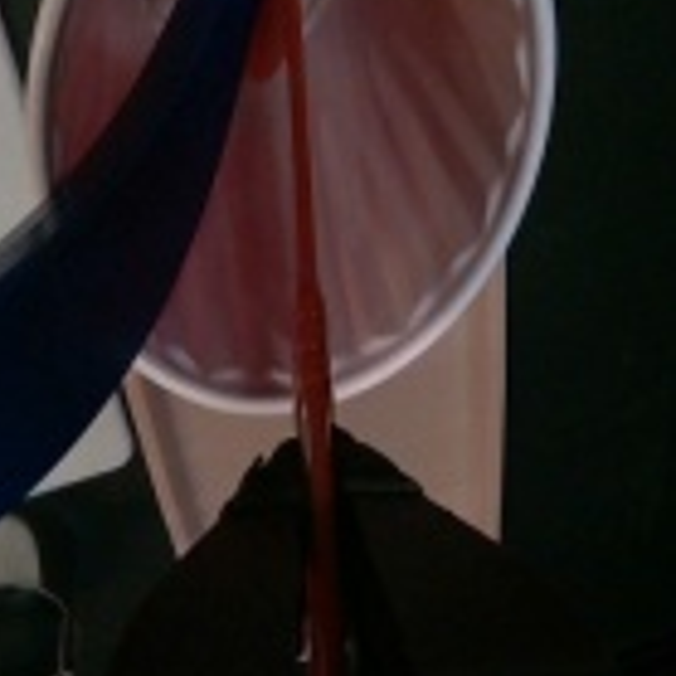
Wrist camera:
Q1. What's the z-distance of the spot at pixel (12, 576) from the camera (centimeters)? No need to be exact.
A1. Roughly 32 cm

Q2. how much deeper in the frame is the spot at pixel (615, 192) than the spot at pixel (158, 620)
In centimeters, please. No need to be exact.
A2. Roughly 24 cm

Q3. depth check: the spot at pixel (532, 542) beyond the spot at pixel (255, 279)? (yes/no)
A3. Yes

Q4. Please estimate how far the spot at pixel (255, 279) lies from the spot at pixel (532, 542). In centimeters, please. No need to be exact.
A4. Roughly 29 cm

Q5. Not the pixel distance, the real one: how far is the spot at pixel (615, 192) from the spot at pixel (231, 323) (centimeters)? No need to be exact.
A5. Roughly 20 cm

Q6. Relative to the camera, is the spot at pixel (454, 376) nearer than the spot at pixel (231, 323)? (yes/no)
A6. No

